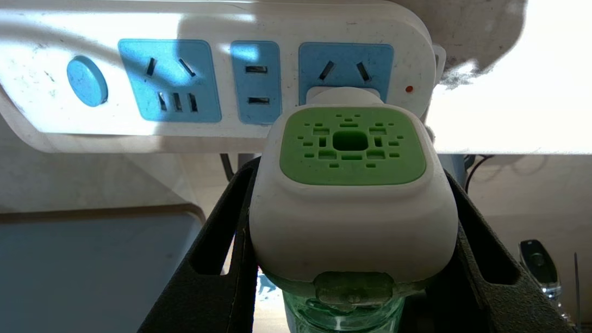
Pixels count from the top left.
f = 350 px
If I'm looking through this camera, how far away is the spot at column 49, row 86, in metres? Approx. 0.144 metres
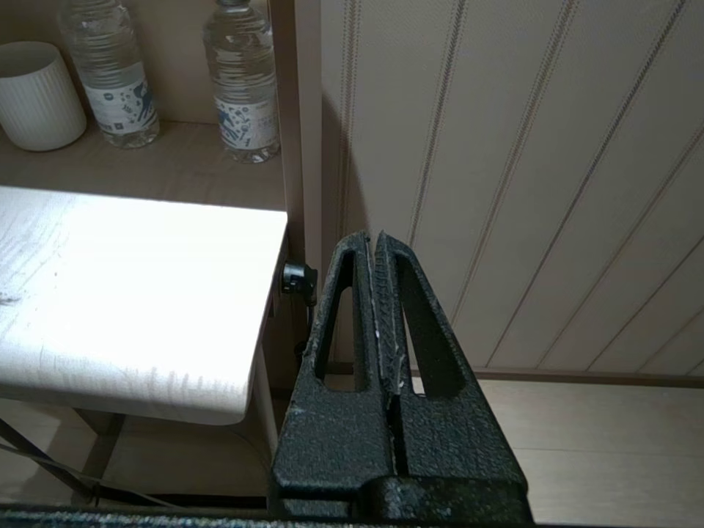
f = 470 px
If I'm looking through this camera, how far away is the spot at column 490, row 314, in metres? Approx. 0.953 metres
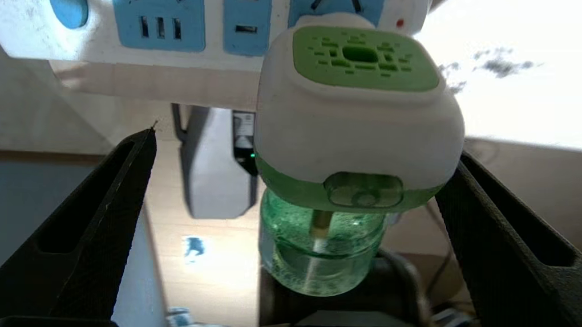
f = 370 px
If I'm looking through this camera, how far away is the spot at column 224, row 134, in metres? Approx. 0.826 metres
